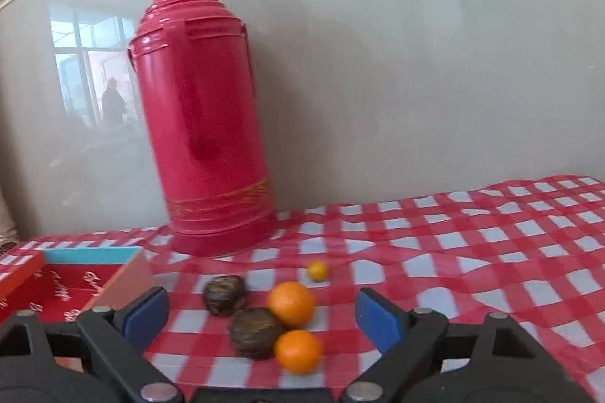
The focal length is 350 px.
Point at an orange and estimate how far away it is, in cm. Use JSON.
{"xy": [291, 302], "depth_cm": 26.9}
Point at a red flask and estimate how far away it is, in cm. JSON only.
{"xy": [190, 47], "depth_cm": 32.0}
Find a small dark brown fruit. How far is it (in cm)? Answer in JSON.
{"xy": [254, 330], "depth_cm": 25.5}
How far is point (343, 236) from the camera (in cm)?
41.0
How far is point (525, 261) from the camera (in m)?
0.271
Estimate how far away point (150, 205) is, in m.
0.605
